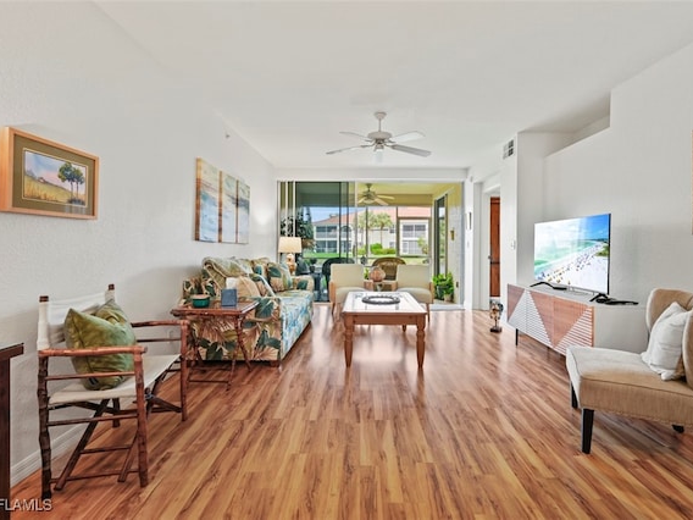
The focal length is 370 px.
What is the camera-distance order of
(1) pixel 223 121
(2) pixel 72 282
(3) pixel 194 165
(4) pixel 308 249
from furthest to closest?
(4) pixel 308 249, (1) pixel 223 121, (3) pixel 194 165, (2) pixel 72 282

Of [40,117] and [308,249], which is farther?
[308,249]

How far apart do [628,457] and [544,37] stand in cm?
274

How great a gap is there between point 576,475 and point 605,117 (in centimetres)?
402

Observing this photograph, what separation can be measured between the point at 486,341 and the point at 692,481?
277 cm

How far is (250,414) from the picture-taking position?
2573mm

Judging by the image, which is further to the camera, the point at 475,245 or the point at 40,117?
the point at 475,245

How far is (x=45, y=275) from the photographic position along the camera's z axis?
6.78 ft

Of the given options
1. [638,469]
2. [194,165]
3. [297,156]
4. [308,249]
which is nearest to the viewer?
[638,469]

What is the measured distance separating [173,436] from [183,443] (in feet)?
0.43

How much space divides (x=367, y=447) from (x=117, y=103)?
9.19 feet

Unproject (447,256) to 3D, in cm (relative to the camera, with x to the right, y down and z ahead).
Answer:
(230, -7, 842)

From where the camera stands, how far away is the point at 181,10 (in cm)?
243

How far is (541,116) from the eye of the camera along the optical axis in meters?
4.24

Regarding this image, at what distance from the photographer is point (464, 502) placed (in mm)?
1650

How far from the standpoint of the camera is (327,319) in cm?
596

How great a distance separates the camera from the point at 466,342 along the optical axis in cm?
447

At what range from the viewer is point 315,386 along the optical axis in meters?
3.07

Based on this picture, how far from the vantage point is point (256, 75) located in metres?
3.31

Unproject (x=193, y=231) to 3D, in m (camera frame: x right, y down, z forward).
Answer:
(-1.56, -0.29, 3.87)

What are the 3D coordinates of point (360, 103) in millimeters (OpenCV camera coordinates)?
(152, -1631, 3876)

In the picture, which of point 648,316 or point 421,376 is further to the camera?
point 421,376

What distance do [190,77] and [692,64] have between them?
4.00 metres
